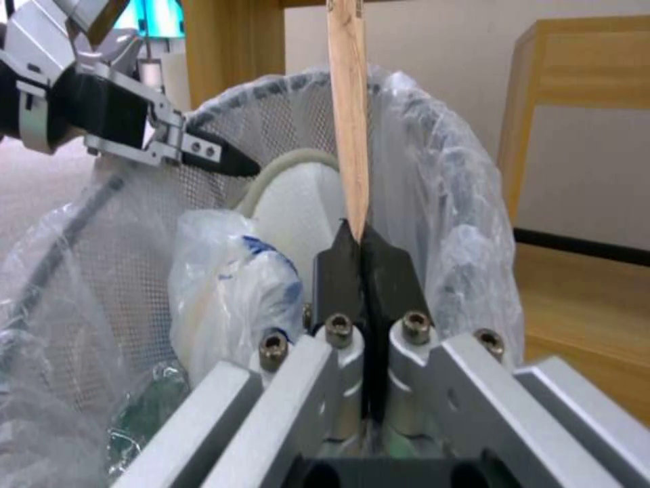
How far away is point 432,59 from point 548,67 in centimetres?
65.4

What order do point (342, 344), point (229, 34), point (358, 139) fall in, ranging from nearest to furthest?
1. point (342, 344)
2. point (358, 139)
3. point (229, 34)

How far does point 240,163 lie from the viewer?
0.26 m

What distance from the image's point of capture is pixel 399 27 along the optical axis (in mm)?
1115

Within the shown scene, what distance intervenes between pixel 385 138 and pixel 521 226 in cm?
107.5

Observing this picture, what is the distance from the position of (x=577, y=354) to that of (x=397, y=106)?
60.4 cm

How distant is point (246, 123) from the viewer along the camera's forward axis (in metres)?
0.26

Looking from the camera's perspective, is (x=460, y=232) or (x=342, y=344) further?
(x=460, y=232)

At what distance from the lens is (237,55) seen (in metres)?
0.82

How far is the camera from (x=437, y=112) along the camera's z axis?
0.19m

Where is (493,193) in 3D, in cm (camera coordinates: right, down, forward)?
(8.4, -1.9, 16.5)

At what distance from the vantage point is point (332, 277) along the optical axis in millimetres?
111

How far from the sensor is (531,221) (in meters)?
1.10

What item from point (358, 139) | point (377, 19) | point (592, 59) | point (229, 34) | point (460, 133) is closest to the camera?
point (358, 139)

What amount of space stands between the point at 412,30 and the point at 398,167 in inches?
41.08

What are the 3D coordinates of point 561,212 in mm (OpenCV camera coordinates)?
(761, -76, 1054)

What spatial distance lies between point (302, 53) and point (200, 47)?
0.63 meters

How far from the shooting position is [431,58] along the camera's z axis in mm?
1099

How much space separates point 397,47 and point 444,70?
170mm

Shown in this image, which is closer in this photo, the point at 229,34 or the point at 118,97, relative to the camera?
the point at 118,97

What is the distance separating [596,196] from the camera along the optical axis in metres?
1.01

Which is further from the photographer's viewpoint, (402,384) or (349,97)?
(349,97)

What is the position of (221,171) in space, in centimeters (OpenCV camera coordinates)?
(-8.3, -4.2, 25.6)
